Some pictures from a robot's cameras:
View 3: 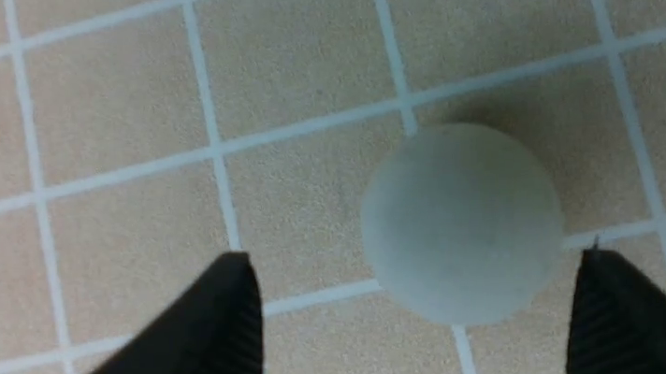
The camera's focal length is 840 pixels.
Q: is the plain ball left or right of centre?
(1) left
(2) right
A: (2) right
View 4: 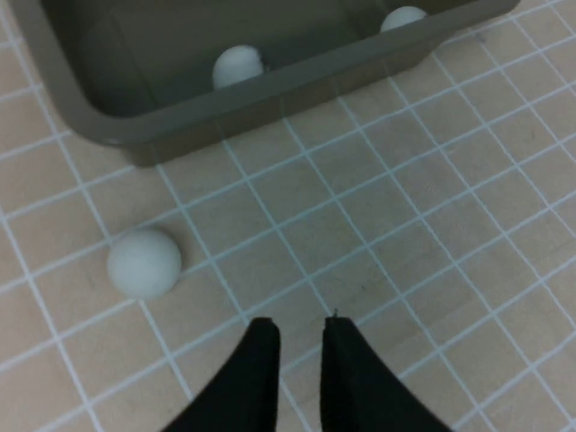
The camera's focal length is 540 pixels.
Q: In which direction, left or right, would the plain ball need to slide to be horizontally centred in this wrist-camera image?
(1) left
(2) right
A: (2) right
